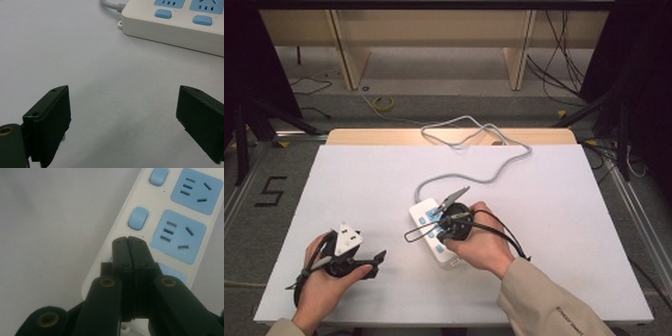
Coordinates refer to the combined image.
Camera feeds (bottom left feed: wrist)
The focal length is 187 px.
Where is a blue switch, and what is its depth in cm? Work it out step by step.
Location: (138, 217)
Endpoints: (133, 229), (142, 208)
Span in the image = √((142 − 133)² + (229 − 208)²) = 23 px
Real span ≈ 1.8 cm
Depth = focal length × real span ÷ span in the image = 187 × 1.8 ÷ 23 = 14.6 cm
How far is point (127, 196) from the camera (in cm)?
18.3
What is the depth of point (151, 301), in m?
0.07
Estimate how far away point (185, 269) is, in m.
0.13
